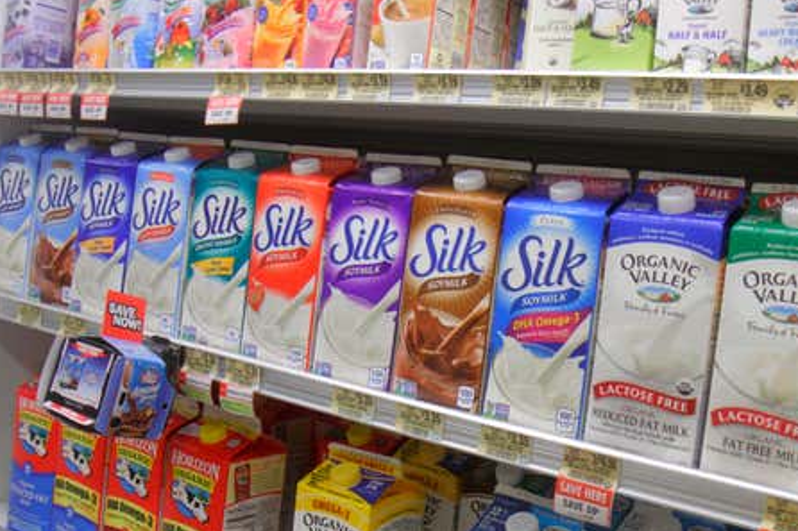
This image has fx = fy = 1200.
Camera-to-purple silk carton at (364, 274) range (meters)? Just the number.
1.194
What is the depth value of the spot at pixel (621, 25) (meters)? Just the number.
1.079
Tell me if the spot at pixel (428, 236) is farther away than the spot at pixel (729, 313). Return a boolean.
True
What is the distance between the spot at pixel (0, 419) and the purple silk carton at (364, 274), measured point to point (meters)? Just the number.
0.738
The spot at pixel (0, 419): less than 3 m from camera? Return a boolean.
True
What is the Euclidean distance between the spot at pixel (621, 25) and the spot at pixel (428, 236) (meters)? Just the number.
0.271
